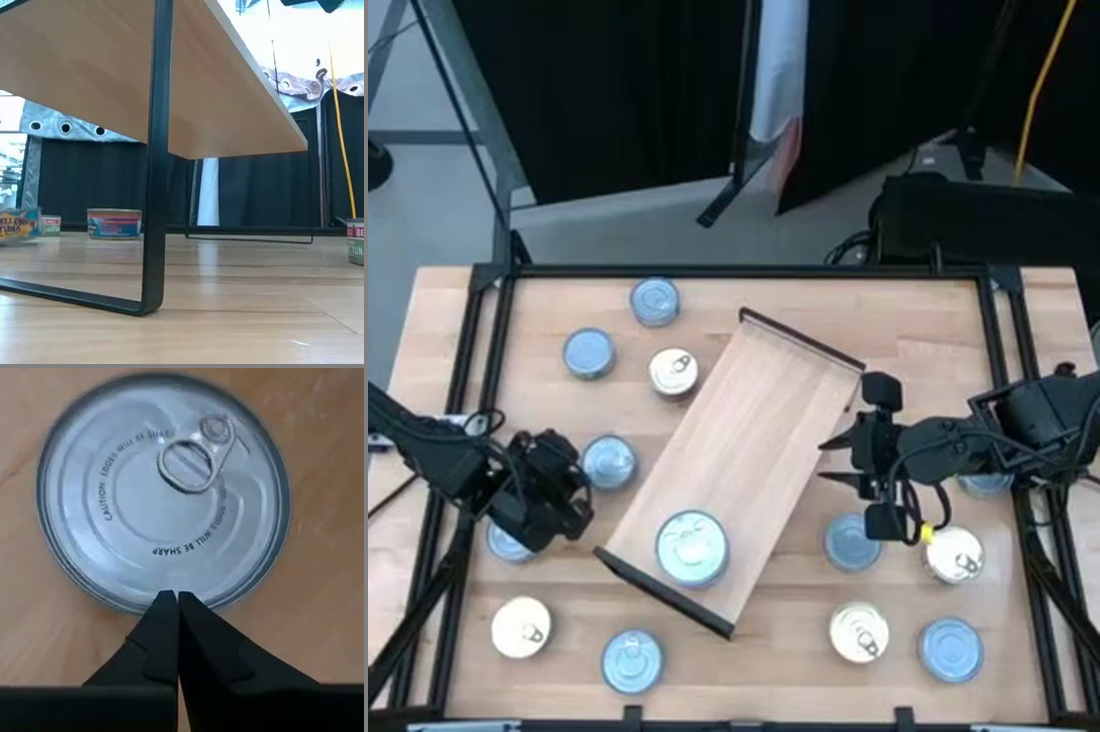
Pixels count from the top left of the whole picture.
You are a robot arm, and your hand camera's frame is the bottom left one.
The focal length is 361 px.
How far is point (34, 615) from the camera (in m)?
0.137
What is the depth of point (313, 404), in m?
0.174
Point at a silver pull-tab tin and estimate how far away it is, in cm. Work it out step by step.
Pixel: (166, 490)
Opposite edges: (37, 501), (287, 483)
Size in the image = √((287 − 37)² + (501 − 483)²) = 251 px
Real size ≈ 9.2 cm
Depth = focal length × real size / size in the image = 361 × 9.2 / 251 = 13.2 cm
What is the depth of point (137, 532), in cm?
12.8
